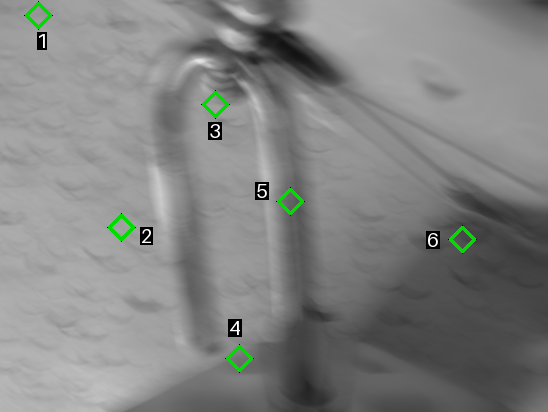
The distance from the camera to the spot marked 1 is 135 mm.
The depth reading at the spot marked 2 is 124 mm.
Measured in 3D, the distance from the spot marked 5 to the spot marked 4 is 35 mm.
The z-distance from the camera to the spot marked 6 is 103 mm.
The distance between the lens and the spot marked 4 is 85 mm.
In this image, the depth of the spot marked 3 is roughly 120 mm.
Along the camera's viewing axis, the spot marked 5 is 65 mm out.
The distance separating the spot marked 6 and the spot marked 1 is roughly 129 mm.
